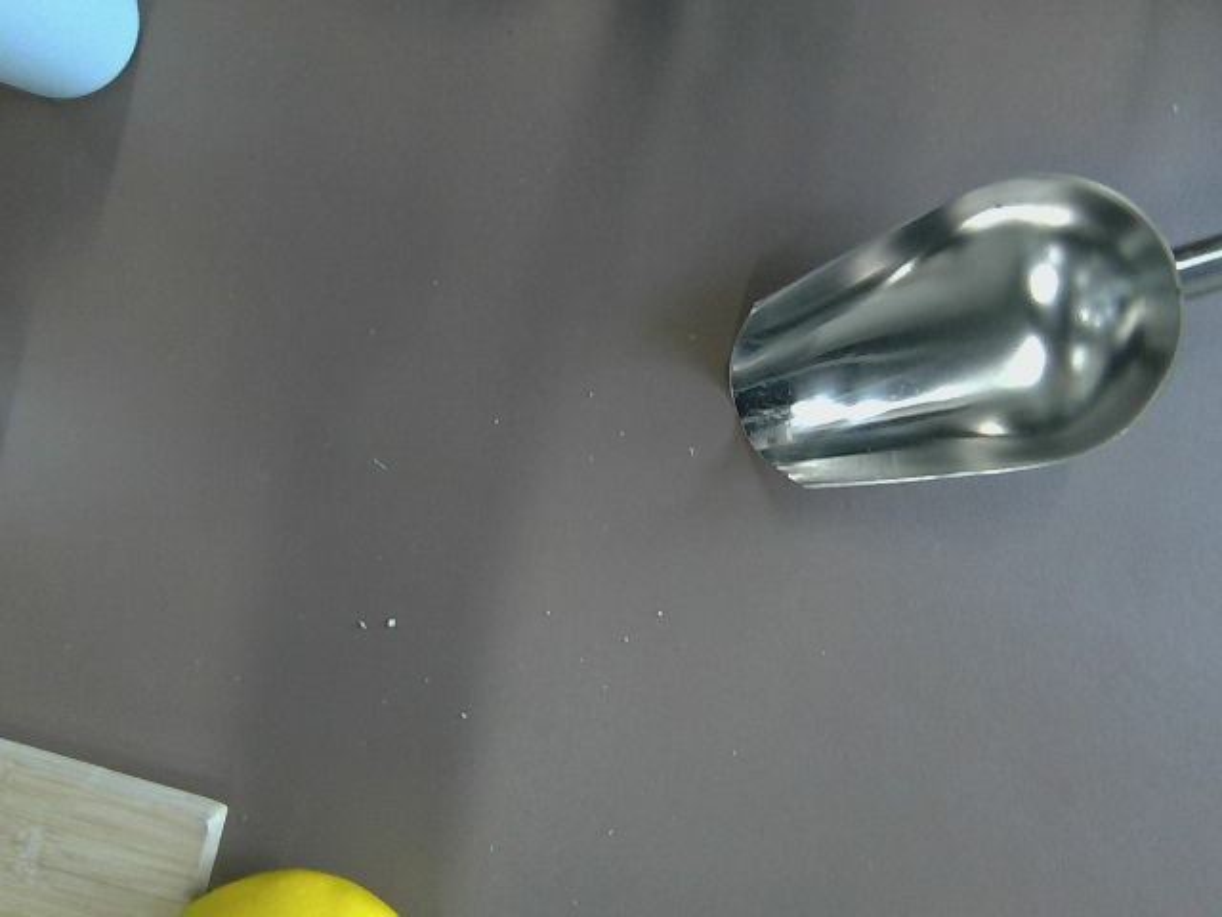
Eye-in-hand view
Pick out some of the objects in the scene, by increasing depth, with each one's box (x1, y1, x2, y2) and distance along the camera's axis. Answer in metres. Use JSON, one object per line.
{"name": "light blue cup", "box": [0, 0, 139, 99], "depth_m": 0.287}
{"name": "metal scoop", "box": [729, 176, 1222, 487], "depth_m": 0.314}
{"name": "wooden cutting board", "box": [0, 739, 227, 917], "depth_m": 0.333}

